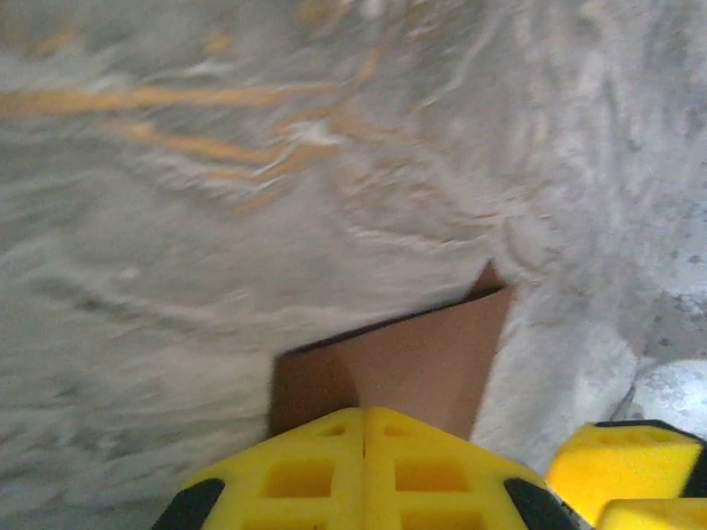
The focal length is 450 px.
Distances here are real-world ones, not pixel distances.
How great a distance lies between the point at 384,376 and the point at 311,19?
0.071 metres

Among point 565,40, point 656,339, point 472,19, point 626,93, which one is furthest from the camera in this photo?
point 656,339

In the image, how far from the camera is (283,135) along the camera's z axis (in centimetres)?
6.3

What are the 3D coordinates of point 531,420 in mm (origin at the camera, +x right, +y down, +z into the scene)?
(88, 77, 220)

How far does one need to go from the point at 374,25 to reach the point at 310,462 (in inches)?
2.72

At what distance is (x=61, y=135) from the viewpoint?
0.142 ft

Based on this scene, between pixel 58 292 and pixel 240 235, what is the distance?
0.075ft

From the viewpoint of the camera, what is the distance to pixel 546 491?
0.198ft

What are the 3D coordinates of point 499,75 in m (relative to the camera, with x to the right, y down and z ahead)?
(0.033, -0.043, 0.100)

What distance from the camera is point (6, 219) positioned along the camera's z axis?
0.042 metres

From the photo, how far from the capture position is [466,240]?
0.369 ft

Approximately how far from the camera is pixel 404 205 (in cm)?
8.9

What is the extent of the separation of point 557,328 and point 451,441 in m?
0.152

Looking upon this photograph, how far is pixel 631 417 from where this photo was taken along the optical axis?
62.7cm

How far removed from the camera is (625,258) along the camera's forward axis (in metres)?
0.275

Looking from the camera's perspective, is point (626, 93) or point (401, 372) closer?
point (401, 372)

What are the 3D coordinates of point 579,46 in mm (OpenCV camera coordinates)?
(66, -63, 128)

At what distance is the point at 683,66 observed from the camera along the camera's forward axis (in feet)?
0.779

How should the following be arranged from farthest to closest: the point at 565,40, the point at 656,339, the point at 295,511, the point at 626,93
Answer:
the point at 656,339 → the point at 626,93 → the point at 565,40 → the point at 295,511

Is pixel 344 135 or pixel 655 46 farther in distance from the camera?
pixel 655 46

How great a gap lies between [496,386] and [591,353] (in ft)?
0.520

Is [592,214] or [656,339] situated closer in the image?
[592,214]

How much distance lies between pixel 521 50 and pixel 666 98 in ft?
0.589
